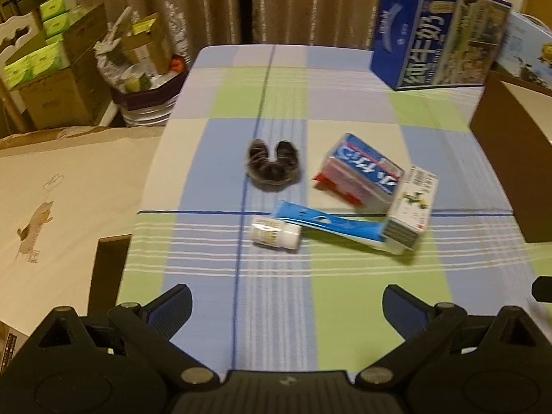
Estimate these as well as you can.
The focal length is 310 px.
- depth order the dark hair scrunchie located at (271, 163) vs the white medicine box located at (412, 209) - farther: The dark hair scrunchie.
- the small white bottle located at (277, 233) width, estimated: 2.7 centimetres.
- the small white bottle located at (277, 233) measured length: 4.8 centimetres.
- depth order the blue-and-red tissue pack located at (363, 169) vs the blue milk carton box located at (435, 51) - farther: The blue milk carton box.
